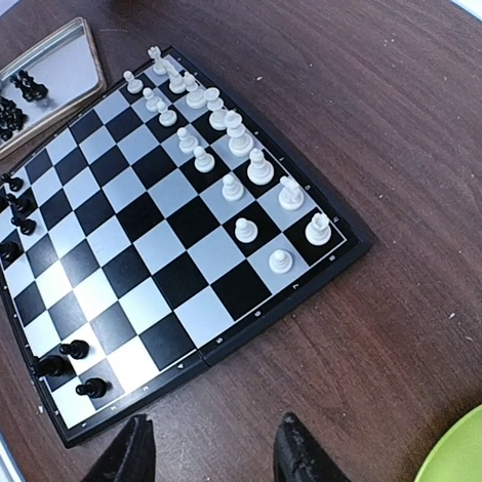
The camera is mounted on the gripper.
The board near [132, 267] lies to the gripper's left.
Before approaching the green plate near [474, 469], the arm must first move 19 cm to the right and 13 cm down.
Along the gripper's pointing direction, the black pawn near [77, 349] lies ahead of the fingertips by 13 cm.
